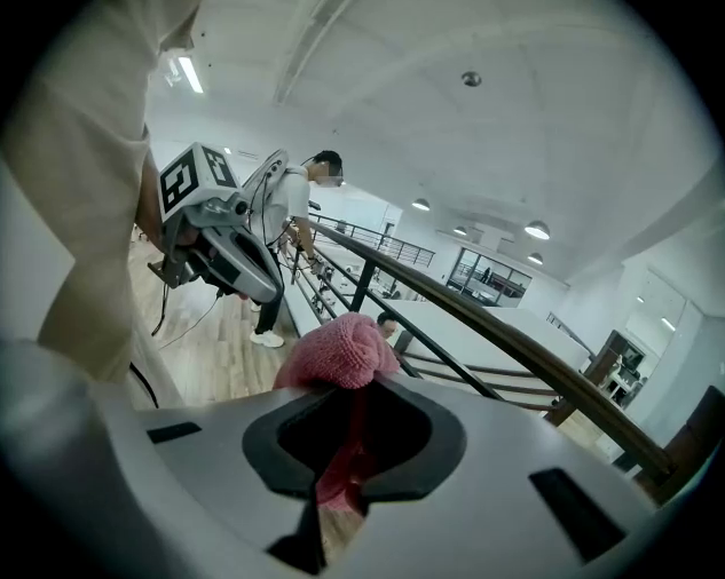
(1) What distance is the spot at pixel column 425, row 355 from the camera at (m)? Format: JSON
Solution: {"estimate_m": 2.382}
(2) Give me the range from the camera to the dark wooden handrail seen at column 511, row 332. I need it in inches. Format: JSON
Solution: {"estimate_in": 18.3}
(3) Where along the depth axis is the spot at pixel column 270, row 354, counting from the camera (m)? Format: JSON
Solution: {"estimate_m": 1.291}
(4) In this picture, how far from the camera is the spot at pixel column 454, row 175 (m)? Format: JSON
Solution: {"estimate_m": 4.321}
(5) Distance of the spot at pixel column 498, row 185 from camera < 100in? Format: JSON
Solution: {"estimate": false}
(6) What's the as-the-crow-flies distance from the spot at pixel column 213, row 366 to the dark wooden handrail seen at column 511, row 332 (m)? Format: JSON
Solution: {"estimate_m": 1.697}
